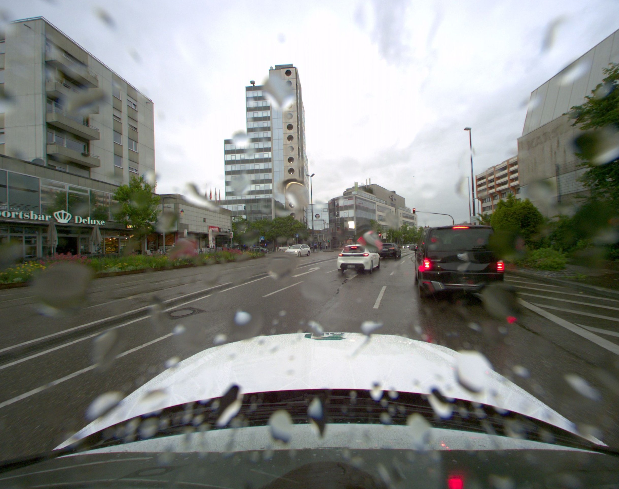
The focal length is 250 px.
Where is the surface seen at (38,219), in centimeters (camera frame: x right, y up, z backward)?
(-2012, 189, -1930)

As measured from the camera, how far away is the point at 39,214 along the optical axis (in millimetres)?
20138

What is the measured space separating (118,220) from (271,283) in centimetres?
2221

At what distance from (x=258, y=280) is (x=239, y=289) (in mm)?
1739

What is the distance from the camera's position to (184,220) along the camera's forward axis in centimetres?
3252

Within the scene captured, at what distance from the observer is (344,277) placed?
1067cm

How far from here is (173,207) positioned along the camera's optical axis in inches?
1225

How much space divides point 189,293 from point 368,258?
7.52 m

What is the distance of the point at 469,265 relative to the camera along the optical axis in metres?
5.67

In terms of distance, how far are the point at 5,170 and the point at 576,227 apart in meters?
38.9

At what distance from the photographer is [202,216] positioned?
1441 inches

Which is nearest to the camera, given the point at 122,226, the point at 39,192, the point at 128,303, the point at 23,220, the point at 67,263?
the point at 128,303

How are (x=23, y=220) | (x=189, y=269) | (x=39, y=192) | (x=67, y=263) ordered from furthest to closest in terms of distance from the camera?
1. (x=39, y=192)
2. (x=23, y=220)
3. (x=189, y=269)
4. (x=67, y=263)

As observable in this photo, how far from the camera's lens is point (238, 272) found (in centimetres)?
1358

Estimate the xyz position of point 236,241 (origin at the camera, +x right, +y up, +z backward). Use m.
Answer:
(-21.38, 0.92, -73.52)

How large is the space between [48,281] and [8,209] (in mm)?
13256

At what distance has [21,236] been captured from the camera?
758 inches

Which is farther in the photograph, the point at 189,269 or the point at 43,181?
the point at 43,181

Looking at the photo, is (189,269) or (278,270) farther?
(189,269)

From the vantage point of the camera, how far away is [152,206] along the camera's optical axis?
25.7m

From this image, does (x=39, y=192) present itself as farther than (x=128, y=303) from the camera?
Yes

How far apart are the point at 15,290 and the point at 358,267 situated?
13581 millimetres

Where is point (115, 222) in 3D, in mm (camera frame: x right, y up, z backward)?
(-17872, 2038, -23640)
